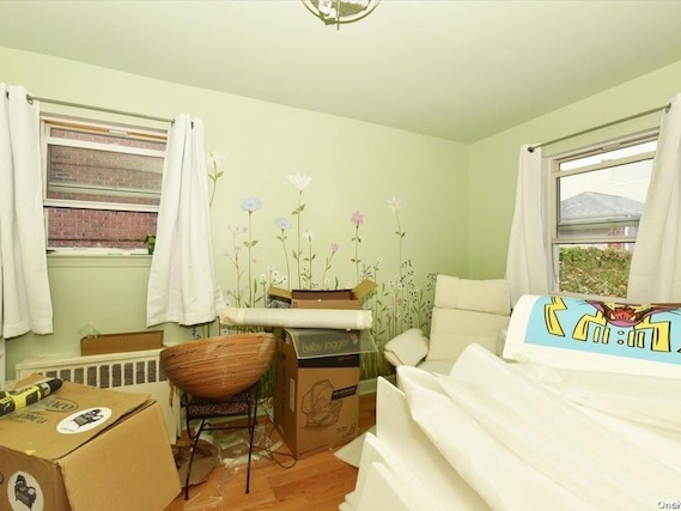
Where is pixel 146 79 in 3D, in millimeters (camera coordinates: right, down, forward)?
(-1288, -1169, 2079)

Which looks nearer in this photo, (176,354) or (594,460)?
(594,460)

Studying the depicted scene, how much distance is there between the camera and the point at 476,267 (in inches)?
126

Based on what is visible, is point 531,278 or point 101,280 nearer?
point 101,280

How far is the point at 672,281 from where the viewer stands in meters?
1.79

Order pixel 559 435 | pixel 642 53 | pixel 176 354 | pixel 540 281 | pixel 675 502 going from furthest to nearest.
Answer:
pixel 540 281
pixel 642 53
pixel 176 354
pixel 559 435
pixel 675 502

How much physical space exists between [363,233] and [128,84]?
1965 millimetres

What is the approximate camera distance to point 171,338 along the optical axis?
2.16m

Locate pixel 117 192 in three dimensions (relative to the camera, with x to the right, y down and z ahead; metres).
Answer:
(-1.51, -0.43, 2.12)

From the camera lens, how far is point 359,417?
2316 millimetres

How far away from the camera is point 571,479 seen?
0.52 m

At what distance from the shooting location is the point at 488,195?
3.07 meters

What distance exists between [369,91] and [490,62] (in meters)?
0.78

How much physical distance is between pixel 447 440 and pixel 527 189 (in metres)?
2.48

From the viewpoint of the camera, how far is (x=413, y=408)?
720mm

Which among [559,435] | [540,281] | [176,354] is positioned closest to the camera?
[559,435]

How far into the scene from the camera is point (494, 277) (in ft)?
9.90

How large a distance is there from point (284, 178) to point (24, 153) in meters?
1.50

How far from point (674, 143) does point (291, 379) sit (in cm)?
263

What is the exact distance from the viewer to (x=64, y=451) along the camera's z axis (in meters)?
0.81

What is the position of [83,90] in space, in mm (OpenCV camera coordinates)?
(-1588, -1019, 1933)

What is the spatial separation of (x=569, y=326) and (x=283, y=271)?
1946 millimetres

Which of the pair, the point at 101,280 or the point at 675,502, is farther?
the point at 101,280
